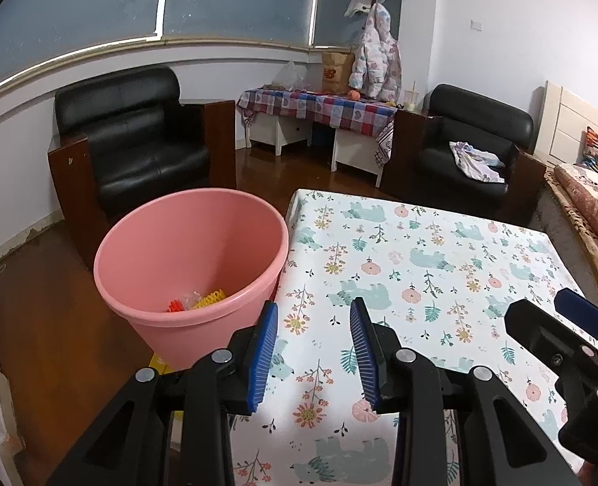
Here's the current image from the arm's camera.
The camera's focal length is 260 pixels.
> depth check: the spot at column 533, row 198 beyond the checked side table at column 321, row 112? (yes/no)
No.
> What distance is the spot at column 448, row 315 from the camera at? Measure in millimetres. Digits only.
241
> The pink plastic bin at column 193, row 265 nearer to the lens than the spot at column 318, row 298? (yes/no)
No.
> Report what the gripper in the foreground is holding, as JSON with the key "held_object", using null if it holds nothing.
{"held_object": null}
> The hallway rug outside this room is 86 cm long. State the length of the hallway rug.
The hallway rug is 86 cm long.
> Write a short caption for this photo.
Robot gripper at a patterned table indoors
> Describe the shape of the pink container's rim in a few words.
Round, like a circle
